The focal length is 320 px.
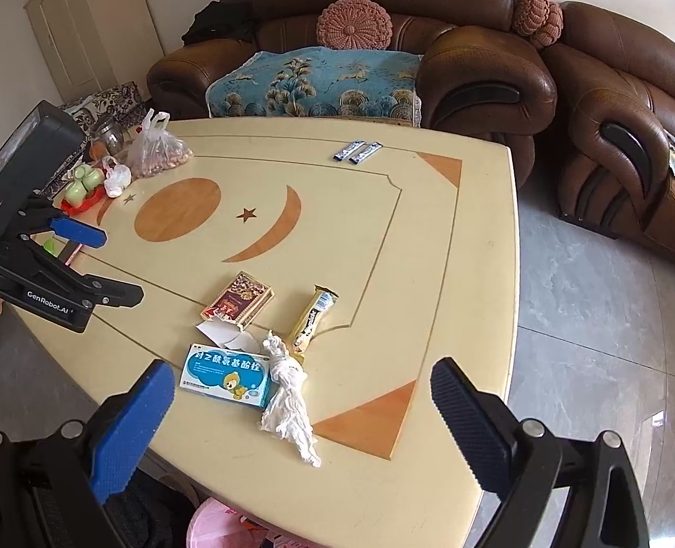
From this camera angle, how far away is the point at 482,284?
0.43m

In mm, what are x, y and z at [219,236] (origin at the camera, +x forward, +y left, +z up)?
(534, 204, 65)

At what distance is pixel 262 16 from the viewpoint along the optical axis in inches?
54.14

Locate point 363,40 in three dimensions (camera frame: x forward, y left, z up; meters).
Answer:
(1.202, -0.153, 1.072)

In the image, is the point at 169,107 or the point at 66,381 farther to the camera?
the point at 169,107

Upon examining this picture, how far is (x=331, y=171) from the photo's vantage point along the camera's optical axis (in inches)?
24.30

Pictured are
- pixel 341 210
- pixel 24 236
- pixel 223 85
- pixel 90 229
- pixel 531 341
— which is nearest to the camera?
pixel 24 236

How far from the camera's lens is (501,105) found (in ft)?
2.82

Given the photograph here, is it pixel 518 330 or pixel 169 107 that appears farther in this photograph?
pixel 169 107

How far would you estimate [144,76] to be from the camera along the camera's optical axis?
2.01 meters

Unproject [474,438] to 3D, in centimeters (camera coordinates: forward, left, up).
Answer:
(8.3, -4.3, -4.9)

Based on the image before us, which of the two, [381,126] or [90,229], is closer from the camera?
[90,229]

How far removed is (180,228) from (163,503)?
1.822 ft

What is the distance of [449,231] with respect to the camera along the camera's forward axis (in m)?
0.49

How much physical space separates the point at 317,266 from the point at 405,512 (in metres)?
0.35

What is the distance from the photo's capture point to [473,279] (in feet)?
1.43

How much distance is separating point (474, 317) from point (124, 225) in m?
0.70

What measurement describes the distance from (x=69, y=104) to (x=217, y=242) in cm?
261.1

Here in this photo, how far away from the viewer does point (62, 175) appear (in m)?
1.31

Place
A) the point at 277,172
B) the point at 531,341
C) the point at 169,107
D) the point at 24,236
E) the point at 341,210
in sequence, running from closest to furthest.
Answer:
the point at 24,236
the point at 341,210
the point at 277,172
the point at 531,341
the point at 169,107

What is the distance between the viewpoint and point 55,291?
0.13 metres

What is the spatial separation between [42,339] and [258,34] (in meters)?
1.81

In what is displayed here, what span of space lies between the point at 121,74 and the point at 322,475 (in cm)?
290.7
